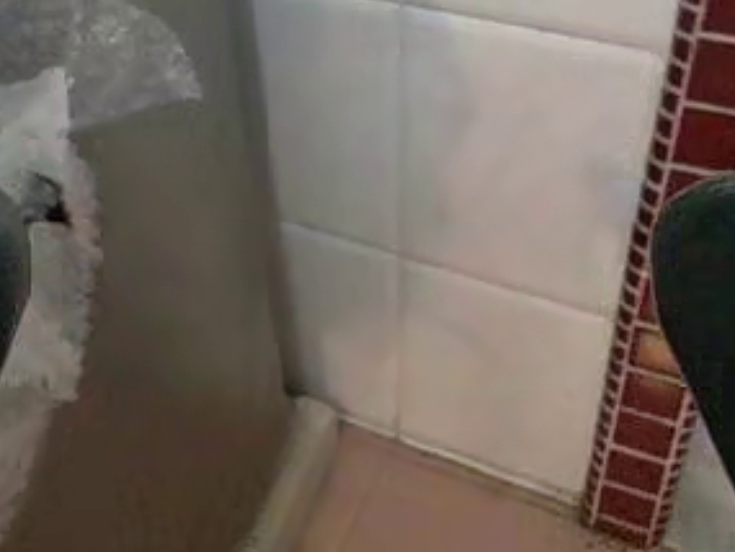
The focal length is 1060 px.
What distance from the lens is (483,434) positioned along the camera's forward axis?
3.191ft

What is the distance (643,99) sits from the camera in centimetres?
68.8

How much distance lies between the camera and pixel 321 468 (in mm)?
971

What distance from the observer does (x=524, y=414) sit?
93.5cm

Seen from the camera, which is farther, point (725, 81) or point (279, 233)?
point (279, 233)

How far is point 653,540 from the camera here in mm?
959

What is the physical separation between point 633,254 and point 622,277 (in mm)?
28

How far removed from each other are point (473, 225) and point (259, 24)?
22.3 cm

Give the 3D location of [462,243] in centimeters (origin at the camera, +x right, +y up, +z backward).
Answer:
(7.3, 2.6, -83.4)

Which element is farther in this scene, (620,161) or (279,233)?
(279,233)

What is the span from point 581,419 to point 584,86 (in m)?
0.326

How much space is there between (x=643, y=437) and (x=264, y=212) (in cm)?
35.5

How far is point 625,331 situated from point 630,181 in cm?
13.7

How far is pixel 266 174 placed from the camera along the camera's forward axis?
86.0cm

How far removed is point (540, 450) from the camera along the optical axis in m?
0.958

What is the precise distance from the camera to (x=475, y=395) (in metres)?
0.944

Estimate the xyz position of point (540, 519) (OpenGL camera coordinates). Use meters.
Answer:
(0.149, -0.213, -0.969)

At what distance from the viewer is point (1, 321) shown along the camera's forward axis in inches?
3.74

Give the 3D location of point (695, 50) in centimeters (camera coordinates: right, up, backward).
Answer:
(19.6, 13.6, -64.4)

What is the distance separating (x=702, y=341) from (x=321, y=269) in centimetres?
81.4
